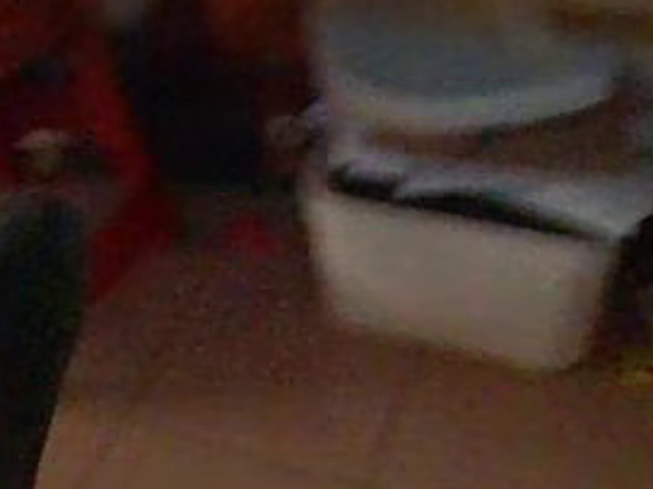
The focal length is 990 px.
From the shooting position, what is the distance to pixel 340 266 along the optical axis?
99.3 centimetres

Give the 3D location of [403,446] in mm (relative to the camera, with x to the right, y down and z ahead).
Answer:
(76, 195, 963)

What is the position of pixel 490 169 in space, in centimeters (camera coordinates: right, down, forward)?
(14.9, -6.9, 88.3)

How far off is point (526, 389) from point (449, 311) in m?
0.11

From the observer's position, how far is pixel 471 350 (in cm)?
102.8

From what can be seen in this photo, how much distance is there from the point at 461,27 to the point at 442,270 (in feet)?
0.80

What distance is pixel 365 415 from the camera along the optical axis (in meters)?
0.99

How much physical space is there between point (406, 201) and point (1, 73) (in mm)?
385

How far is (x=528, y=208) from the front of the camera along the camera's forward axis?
2.871ft

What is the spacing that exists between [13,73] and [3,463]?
86.1 cm

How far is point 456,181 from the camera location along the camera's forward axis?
34.78 inches

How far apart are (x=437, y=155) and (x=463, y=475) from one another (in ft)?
1.00

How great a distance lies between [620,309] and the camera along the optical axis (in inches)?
39.81

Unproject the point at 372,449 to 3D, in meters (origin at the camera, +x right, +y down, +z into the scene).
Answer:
(0.046, 0.198, 0.964)

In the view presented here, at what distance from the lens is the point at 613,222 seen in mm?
855

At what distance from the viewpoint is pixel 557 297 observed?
92.8cm

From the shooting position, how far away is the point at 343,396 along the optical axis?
100.8 centimetres

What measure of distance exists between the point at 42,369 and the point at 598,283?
87.4 centimetres
